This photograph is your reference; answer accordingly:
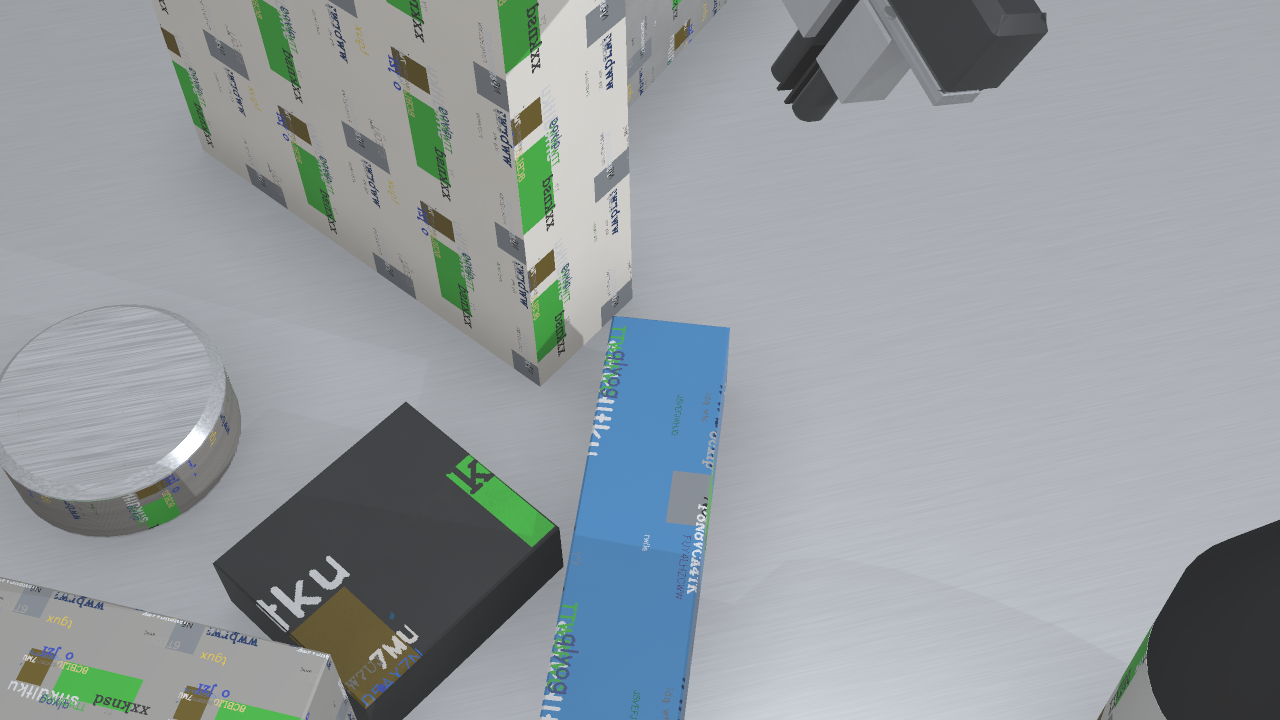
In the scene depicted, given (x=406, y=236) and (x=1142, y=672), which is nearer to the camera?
(x=1142, y=672)

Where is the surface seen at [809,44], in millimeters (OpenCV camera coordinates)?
(60, -111, 553)

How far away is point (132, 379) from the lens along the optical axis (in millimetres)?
568

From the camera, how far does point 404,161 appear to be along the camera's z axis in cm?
55.5

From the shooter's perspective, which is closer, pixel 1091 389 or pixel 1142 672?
pixel 1142 672

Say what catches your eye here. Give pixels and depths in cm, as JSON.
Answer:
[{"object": "box", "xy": [393, 563], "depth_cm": 53.0}]

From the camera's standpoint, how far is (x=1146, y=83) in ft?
2.286

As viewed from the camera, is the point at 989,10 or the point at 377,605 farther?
the point at 377,605

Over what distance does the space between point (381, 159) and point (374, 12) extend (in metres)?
0.078

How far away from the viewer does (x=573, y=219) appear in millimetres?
554

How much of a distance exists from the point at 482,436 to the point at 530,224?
10.0cm

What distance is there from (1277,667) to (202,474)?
36.7 centimetres

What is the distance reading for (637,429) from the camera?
1.805ft

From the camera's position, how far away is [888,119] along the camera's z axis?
68.6 centimetres

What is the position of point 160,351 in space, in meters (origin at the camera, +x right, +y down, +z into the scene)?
(-0.175, -0.003, 0.575)

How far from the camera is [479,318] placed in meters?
0.601

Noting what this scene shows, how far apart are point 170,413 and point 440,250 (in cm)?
11.3

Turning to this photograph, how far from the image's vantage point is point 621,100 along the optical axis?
0.535 metres
